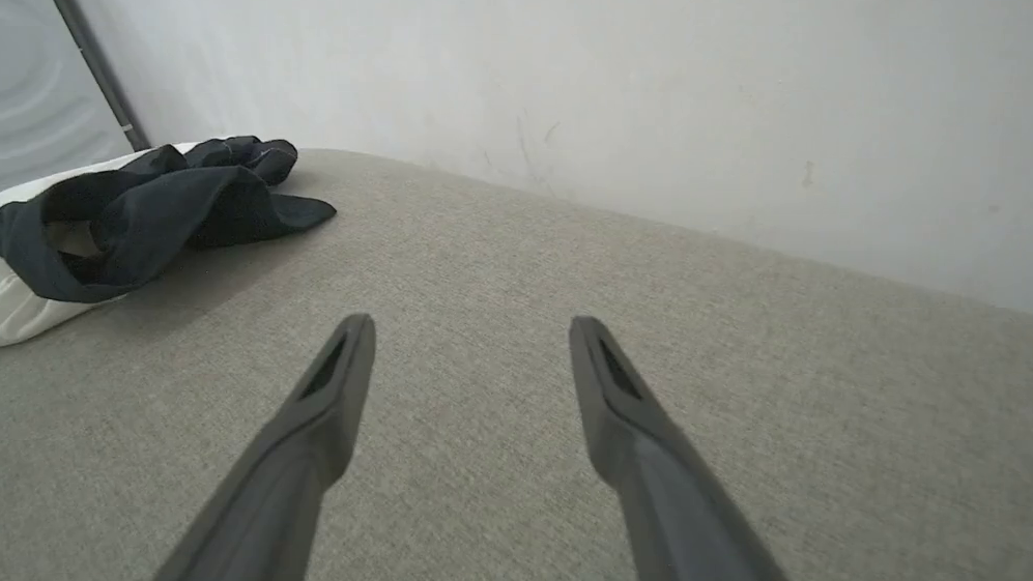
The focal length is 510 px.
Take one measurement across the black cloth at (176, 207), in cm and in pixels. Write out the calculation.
Actual size ≈ 20.9 cm
Endpoints: (11, 266), (291, 167)
Size in the image = sqrt((291 - 11)^2 + (266 - 167)^2) = 297 px
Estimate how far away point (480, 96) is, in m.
0.552
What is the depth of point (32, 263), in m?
0.276
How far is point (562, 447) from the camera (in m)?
0.187
